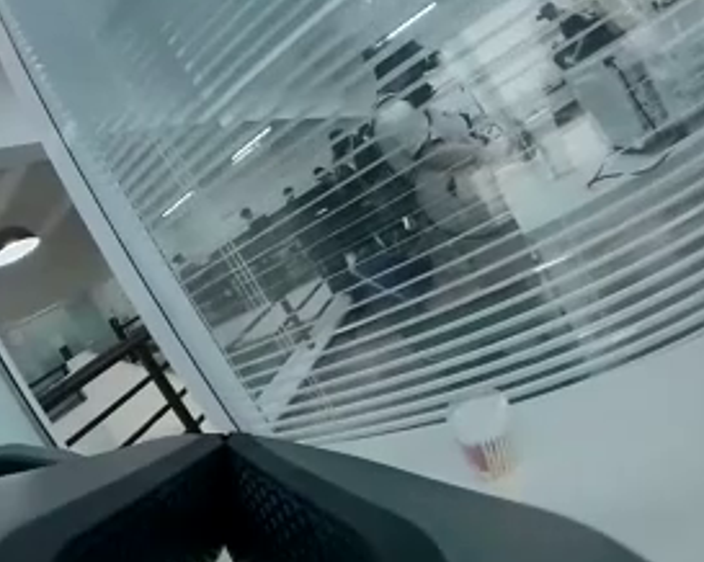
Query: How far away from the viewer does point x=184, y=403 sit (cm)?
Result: About 190.2 cm.
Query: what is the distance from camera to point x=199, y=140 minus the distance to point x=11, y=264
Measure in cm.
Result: Around -210.6 cm, I think.
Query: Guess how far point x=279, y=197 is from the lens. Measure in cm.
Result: Its depth is about 46.7 cm.
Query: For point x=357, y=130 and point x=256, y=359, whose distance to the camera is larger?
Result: Point x=256, y=359 is more distant.
